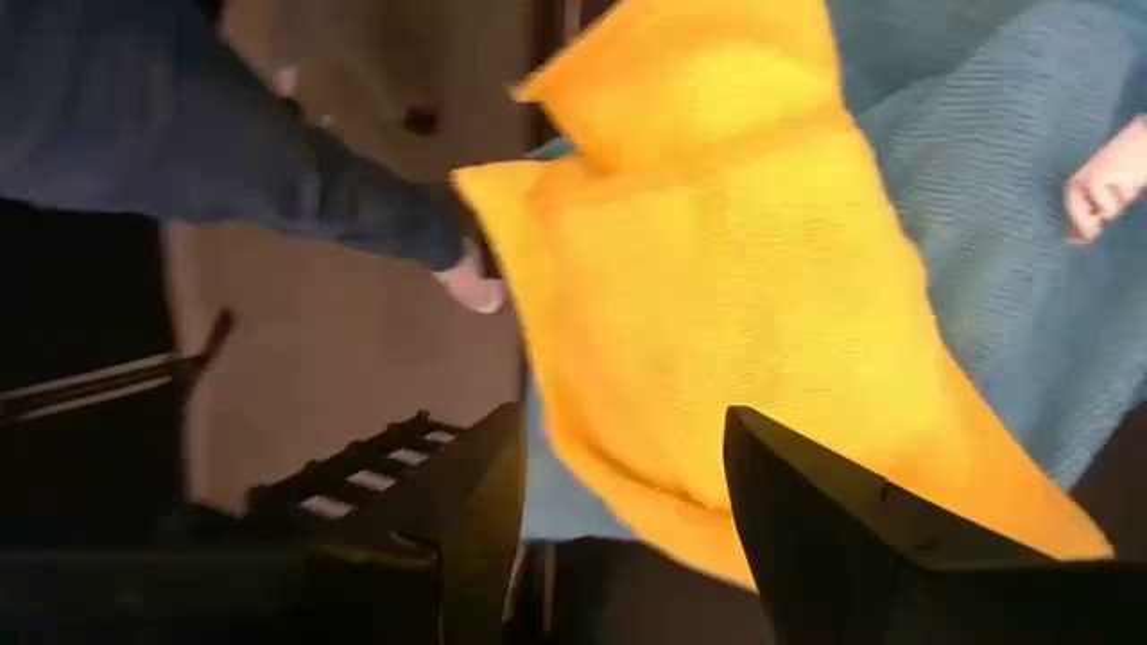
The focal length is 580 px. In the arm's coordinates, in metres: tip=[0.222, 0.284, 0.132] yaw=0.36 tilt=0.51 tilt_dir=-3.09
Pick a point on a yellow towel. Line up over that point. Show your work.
Yellow towel: at (753, 305)
Spot straight below the gripper: (704, 364)
Error right in the image ≈ 0.011 m
Error up in the image ≈ 0.016 m
Image right, in the arm's axes = (cos(yaw), sin(yaw)) = (cos(0.36), sin(0.36)) = (0.936, 0.352)
Image up, in the arm's axes = (-sin(yaw), cos(yaw)) = (-0.352, 0.936)
Move = error right * image right + error up * image up = 0.011 * (0.936, 0.352) + 0.016 * (-0.352, 0.936) = (0.005, 0.019) m
Target = tip + move = (0.222, 0.284) + (0.005, 0.019) = (0.227, 0.303) m
Distance to move = sqrt(0.005^2 + 0.019^2) = 0.01965 m
Lined up already (within 0.02 m)? 0.01965 < 0.02, so yes
